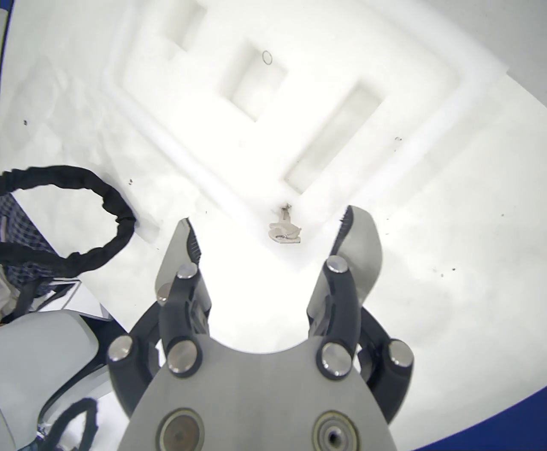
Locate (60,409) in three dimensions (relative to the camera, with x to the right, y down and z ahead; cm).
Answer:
(-40.5, 38.0, 34.1)

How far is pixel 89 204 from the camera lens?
338 mm

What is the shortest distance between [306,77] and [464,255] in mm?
207

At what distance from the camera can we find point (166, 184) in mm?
269

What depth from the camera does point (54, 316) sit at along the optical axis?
421mm

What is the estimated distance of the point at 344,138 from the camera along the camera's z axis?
0.158 metres

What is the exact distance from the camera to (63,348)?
38.6 cm

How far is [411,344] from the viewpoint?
20.5cm

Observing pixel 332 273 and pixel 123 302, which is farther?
pixel 123 302

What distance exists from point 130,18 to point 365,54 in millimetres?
231

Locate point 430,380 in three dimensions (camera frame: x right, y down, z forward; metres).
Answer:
(0.185, 0.182, 0.205)

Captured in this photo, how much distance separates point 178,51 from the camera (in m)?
0.187

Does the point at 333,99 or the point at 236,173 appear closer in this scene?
the point at 333,99

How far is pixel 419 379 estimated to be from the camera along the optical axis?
21.0cm

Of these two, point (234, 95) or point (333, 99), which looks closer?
point (333, 99)

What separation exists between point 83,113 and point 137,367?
1.284 feet

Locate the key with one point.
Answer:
[283,231]

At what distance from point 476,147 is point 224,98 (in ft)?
0.714
